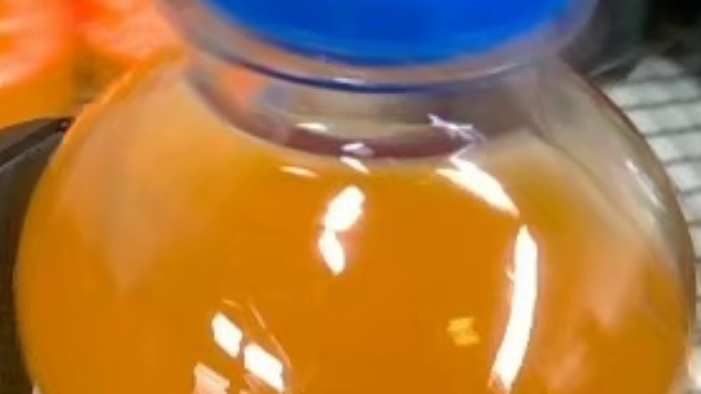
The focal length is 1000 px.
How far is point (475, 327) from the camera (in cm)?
7.1
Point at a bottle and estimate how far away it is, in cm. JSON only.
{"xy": [354, 294], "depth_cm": 7.0}
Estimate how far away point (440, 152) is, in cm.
7.1
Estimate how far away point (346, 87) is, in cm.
6.7
